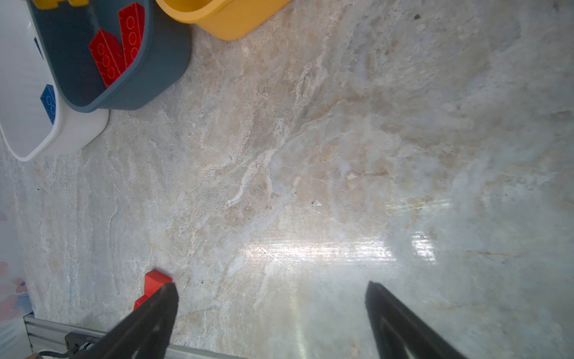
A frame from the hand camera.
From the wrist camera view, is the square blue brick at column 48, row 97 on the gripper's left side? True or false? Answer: True.
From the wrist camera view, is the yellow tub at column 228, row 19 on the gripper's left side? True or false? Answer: True.
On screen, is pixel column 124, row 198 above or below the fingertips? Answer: Above.
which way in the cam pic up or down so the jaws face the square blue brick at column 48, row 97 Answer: up
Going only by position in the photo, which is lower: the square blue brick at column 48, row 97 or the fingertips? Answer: The fingertips.
